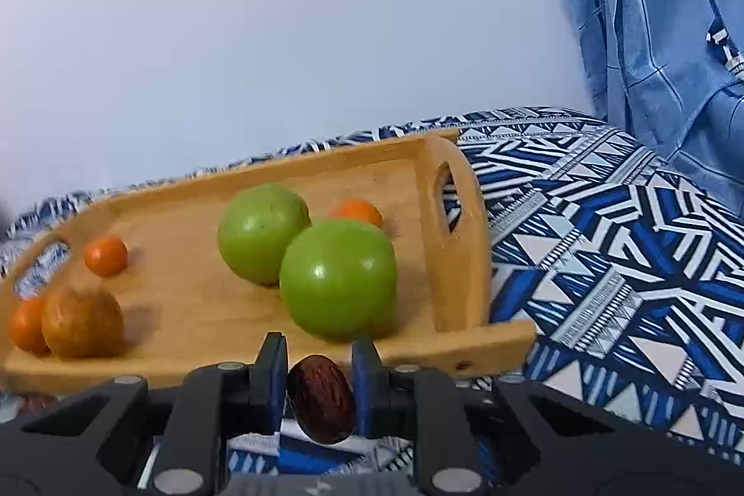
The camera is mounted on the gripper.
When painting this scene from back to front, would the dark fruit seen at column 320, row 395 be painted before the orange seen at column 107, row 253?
no
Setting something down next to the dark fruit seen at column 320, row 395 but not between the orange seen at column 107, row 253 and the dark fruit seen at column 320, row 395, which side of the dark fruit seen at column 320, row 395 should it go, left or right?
right
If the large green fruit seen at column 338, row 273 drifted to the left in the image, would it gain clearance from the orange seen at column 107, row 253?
no
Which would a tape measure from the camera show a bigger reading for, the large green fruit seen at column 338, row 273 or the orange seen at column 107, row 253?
the orange
